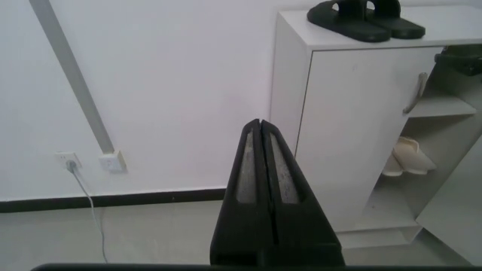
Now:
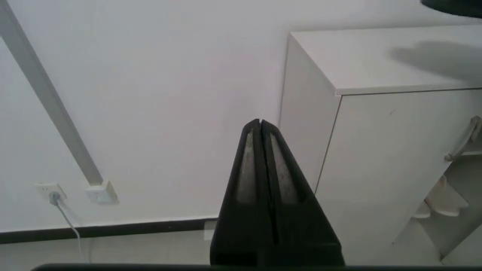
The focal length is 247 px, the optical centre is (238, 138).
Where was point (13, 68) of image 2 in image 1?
[44, 44]
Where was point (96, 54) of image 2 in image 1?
[114, 32]
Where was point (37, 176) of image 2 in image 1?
[57, 145]
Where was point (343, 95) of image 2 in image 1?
[313, 51]
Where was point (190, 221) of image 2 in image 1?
[192, 191]
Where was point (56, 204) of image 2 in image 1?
[73, 172]
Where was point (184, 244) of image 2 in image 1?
[186, 212]
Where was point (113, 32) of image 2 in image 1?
[128, 13]
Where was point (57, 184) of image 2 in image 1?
[74, 153]
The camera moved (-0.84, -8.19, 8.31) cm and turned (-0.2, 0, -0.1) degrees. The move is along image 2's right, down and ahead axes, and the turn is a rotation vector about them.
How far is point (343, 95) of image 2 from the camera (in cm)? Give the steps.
Same point in image 1: (313, 51)
Lens distortion: small
With the camera's turn undone = (313, 51) rotated by (0.2, 0, 0.1) degrees = (313, 50)
Disparity in y = 50 - 95 = -45 px
Pixels from centre = 50 - 138 = -88 px
Depth = (focal length · move down - pixels from centre · move ahead) / disparity = (247 · (-8.19) - (-88) · 8.31) / (-45) = (-2022.93 - (-731.28)) / (-45) = -1291.65 / (-45) = 28.7 cm
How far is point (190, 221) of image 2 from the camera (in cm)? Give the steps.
Same point in image 1: (192, 191)
Lens distortion: small
With the camera's turn undone = (192, 191) rotated by (0.2, 0, 0.1) degrees = (192, 190)
Disparity in y = 190 - 221 = -31 px
Pixels from centre = 190 - 138 = 52 px
Depth = (focal length · move down - pixels from centre · move ahead) / disparity = (247 · (-8.19) - 52 · 8.31) / (-31) = (-2022.93 - 432.12) / (-31) = -2455.05 / (-31) = 79.2 cm
